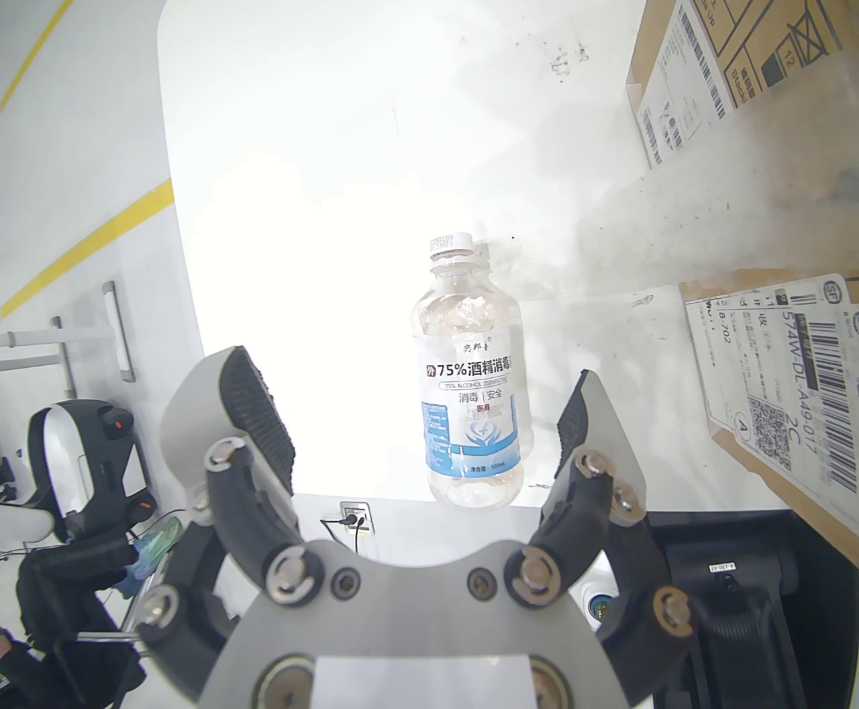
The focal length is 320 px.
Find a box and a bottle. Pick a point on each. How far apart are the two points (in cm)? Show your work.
Box: at (687, 65), depth ≈ 12.4 cm
Bottle: at (466, 325), depth ≈ 19.1 cm
Difference across the image ≈ 14.0 cm
Depth difference = 19.1 - 12.4 = 6.7 cm
Total distance = √(difference across the image² + depth difference²) = √(14.0² + 6.7²) = 15.5 cm
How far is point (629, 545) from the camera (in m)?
0.076
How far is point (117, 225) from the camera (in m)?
1.313
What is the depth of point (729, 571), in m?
0.492
